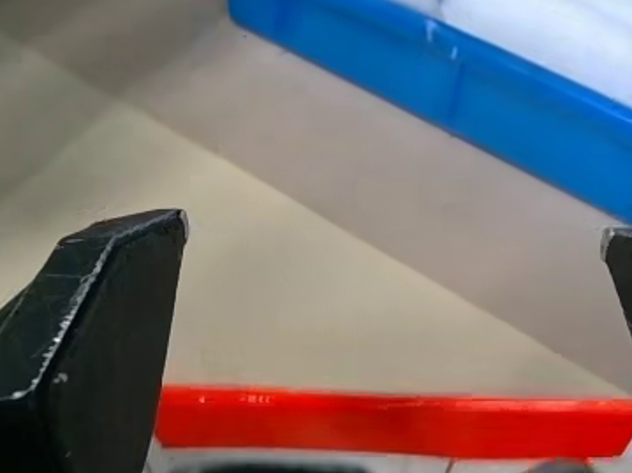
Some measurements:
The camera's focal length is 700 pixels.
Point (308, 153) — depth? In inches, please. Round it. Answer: 13 inches
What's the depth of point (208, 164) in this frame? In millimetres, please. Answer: 335 millimetres
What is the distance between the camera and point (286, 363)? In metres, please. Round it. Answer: 0.26 metres
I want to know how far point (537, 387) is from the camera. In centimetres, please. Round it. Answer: 25 centimetres
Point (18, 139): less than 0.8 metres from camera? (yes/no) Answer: Yes
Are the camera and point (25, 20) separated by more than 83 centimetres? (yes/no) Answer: No
